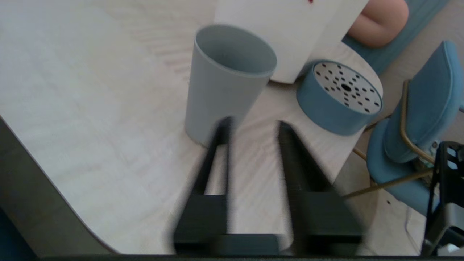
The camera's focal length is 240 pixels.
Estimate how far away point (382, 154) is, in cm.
96.5
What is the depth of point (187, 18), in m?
0.477
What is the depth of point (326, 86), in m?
0.353
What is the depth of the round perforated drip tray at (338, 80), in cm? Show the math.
Real span ≈ 12.0 cm
Opposite edges: (315, 65), (380, 109)
Span in the image = sqrt((380 - 315)^2 + (109 - 65)^2) = 78 px
Depth = focal length * real span / span in the image = 240 * 12.0 / 78 = 36.9 cm
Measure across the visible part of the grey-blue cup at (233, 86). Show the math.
Real span ≈ 7.0 cm
Opposite edges: (189, 82), (261, 90)
Span in the image = sqrt((261 - 189)^2 + (90 - 82)^2) = 72 px
